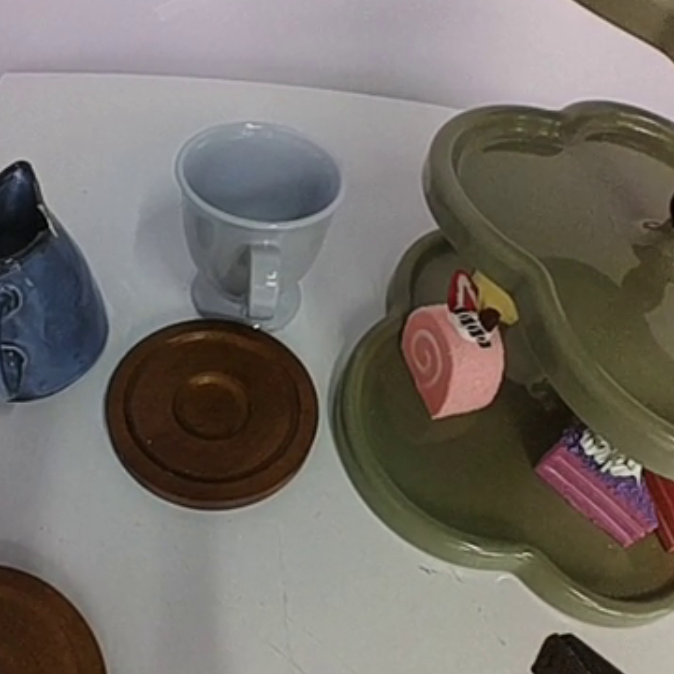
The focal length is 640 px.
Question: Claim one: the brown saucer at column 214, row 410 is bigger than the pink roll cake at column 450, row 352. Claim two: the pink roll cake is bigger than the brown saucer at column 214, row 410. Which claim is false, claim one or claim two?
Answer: claim two

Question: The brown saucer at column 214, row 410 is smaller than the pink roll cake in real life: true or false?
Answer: false

